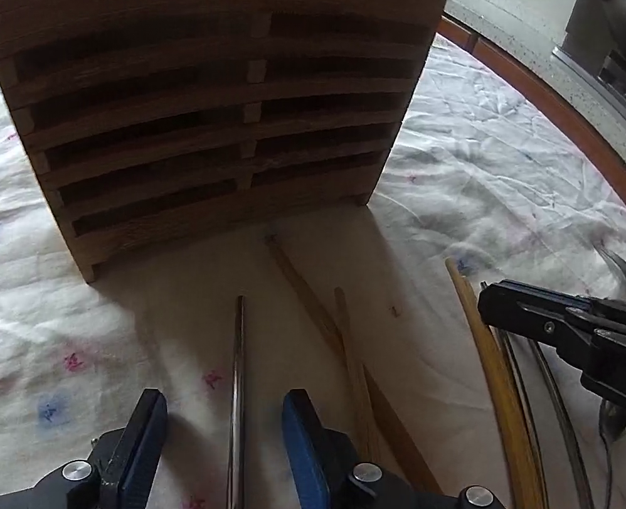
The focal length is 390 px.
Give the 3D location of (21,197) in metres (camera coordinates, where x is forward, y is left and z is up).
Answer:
(0.149, 0.139, 0.033)

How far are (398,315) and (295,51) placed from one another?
0.11 meters

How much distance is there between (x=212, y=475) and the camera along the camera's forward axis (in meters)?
0.10

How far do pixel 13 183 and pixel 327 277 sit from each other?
164mm

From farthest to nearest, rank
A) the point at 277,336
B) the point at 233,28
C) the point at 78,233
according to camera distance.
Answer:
1. the point at 277,336
2. the point at 78,233
3. the point at 233,28

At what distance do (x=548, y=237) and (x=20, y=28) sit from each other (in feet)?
0.92

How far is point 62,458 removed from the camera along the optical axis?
9.0 cm

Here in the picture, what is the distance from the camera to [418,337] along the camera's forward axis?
6.01 inches

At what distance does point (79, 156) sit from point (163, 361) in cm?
7.3

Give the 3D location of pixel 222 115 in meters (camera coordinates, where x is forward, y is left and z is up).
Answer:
(0.113, 0.026, 0.044)

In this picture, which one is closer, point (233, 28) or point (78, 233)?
point (233, 28)

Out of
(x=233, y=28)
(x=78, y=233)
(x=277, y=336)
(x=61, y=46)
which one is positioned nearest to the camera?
(x=61, y=46)

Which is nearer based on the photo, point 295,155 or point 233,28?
point 233,28

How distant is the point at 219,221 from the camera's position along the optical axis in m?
0.15

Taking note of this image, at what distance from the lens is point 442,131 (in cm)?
26.5

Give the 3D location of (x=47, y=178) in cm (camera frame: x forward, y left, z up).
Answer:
(9.3, 7.5, 2.5)

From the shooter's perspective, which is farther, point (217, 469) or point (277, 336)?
point (277, 336)

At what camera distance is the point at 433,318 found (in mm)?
160

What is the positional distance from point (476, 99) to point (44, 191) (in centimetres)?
36.2

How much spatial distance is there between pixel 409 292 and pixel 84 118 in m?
0.14

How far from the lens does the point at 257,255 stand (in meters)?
0.16

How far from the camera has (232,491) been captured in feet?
0.33

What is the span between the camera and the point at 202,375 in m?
0.12
